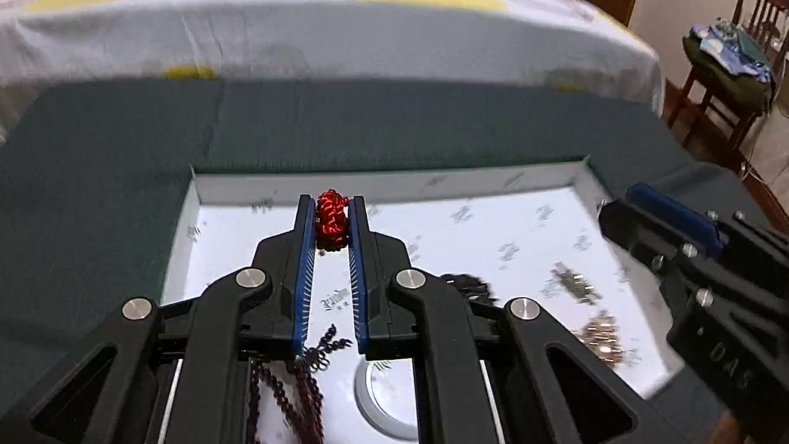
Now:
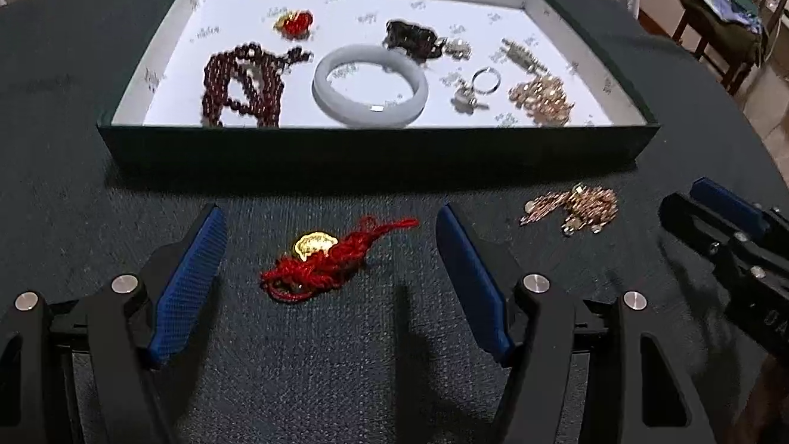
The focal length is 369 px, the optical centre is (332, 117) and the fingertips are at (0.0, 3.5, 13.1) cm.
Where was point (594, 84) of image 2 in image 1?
[644, 295]
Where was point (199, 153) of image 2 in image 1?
out of view
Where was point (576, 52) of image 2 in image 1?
[629, 257]
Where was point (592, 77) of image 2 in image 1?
[642, 285]
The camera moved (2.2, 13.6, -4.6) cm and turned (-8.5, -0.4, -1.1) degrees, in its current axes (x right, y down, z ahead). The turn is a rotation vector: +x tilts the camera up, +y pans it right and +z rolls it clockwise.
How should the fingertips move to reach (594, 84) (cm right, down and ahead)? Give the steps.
Match in image 1: (644, 295)
Lens distortion: too large to triangulate
Depth ≈ 23.8 cm
Right of the camera ≈ 20.8 cm
Down from the camera ≈ -2.6 cm
Offset = (right, down, depth) - fingertips = (20.8, -2.6, 23.8) - (0.0, 3.5, 13.1) = (20.8, -6.1, 10.7) cm
Would the fingertips close on that exact spot? no
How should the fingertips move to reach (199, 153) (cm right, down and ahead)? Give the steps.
Match in image 1: out of view, so can't triangulate
Depth ≈ 15.3 cm
Right of the camera ≈ -5.8 cm
Down from the camera ≈ 1.6 cm
Offset = (right, down, depth) - fingertips = (-5.8, 1.6, 15.3) - (0.0, 3.5, 13.1) = (-5.8, -1.9, 2.2) cm
Would the fingertips close on that exact spot? no
